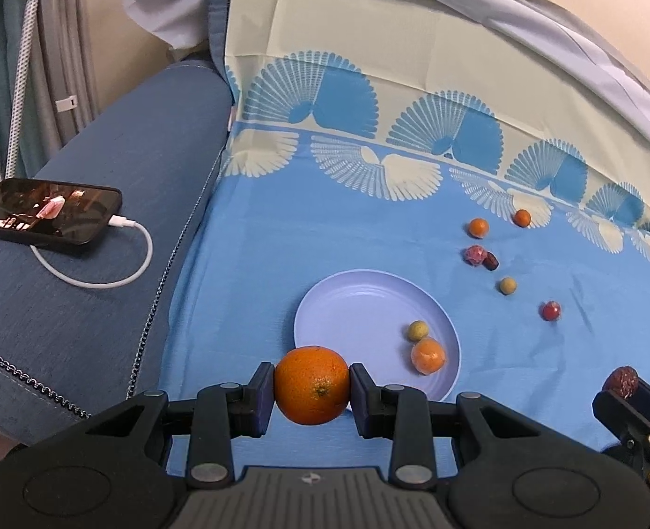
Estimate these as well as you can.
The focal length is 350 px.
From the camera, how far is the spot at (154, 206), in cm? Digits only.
33.4
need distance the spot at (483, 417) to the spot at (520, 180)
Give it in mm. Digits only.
815
